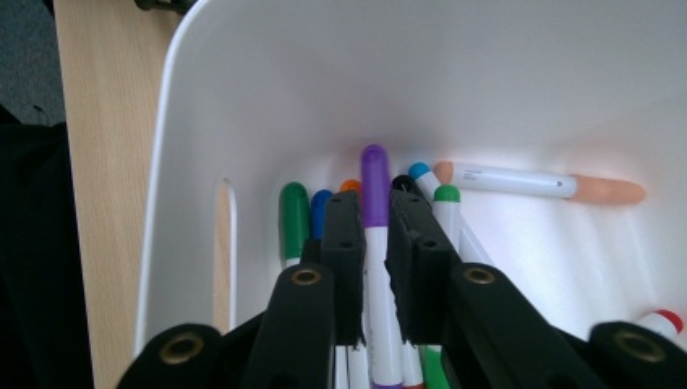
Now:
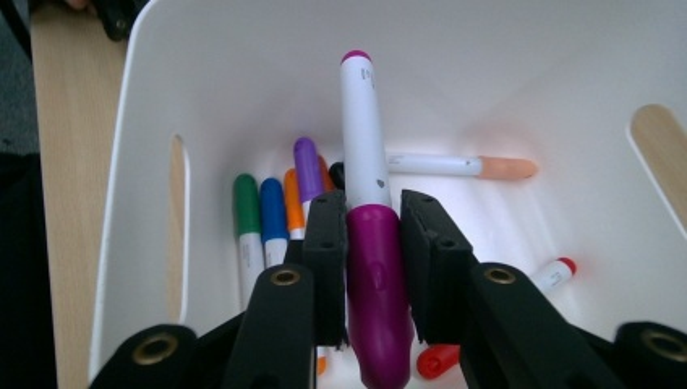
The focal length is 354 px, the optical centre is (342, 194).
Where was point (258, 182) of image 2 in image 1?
[310, 193]
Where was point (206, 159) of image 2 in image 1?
[255, 183]
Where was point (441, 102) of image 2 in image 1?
[546, 115]
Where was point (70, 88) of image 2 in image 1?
[97, 60]
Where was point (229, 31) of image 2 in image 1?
[296, 37]
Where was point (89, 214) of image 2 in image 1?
[122, 217]
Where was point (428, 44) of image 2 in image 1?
[559, 53]
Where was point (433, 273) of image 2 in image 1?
on the gripper
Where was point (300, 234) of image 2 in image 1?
hidden
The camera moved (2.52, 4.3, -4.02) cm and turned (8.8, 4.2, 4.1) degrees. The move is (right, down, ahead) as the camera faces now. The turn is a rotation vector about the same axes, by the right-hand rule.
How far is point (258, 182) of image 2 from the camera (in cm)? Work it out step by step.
Match in image 1: (310, 193)
Lens distortion: small
Corrected for the turn = (310, 193) rotated by (-8.8, -4.2, -4.1) degrees = (285, 251)
Parallax in y = 251 − 182 = 69 px
Pixels from centre = 251 − 194 = 57 px
Depth = (focal length × move down − pixels from centre × move ahead) ÷ parallax = (354 × 4.3 − 57 × (-4.02)) ÷ 69 = (1522.2 − (-229.14)) ÷ 69 = 1751.34 ÷ 69 = 25.4 cm
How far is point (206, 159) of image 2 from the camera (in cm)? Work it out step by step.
Match in image 1: (255, 183)
Lens distortion: small
Corrected for the turn = (255, 183) rotated by (-8.8, -4.2, -4.1) degrees = (227, 245)
Parallax in y = 245 − 159 = 86 px
Pixels from centre = 245 − 194 = 51 px
Depth = (focal length × move down − pixels from centre × move ahead) ÷ parallax = (354 × 4.3 − 51 × (-4.02)) ÷ 86 = (1522.2 − (-205.02)) ÷ 86 = 1727.22 ÷ 86 = 20.1 cm
